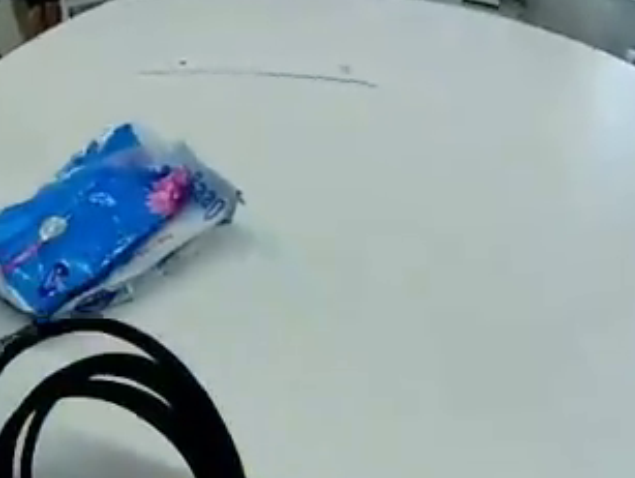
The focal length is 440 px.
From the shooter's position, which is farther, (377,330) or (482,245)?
(482,245)

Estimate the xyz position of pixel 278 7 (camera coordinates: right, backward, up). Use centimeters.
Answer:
(-5.1, -74.4, 44.1)

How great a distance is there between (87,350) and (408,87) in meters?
0.40

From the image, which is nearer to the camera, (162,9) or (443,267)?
(443,267)

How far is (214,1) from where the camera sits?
0.81 metres

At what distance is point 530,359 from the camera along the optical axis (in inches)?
8.19

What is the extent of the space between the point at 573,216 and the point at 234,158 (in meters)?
0.27

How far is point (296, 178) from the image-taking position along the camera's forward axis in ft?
1.02

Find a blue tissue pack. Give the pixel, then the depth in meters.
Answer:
[100, 220], 0.239 meters

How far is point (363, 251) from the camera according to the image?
0.26m

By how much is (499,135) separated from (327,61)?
0.744 feet

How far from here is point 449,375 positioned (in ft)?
0.66

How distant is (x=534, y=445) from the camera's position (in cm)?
17.2

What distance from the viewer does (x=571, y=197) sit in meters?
0.33

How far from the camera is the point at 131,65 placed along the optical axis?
0.51 metres

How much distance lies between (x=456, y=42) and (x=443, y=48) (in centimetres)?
6.0

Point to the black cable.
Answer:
[162, 404]

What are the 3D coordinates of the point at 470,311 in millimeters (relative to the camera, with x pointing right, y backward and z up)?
(86, -230, -37)

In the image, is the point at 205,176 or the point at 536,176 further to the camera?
the point at 536,176
